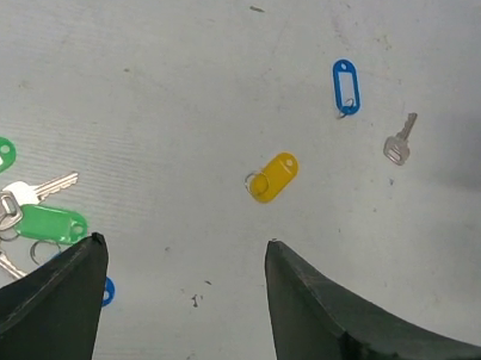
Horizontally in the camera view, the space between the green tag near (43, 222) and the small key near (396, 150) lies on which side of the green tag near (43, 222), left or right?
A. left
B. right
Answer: B
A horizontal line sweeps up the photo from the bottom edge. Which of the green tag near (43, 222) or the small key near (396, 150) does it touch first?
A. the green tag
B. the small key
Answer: A
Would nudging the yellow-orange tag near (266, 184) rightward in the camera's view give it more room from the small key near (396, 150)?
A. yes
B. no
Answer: B
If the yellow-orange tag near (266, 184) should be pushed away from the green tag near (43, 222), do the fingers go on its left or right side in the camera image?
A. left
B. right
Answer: A
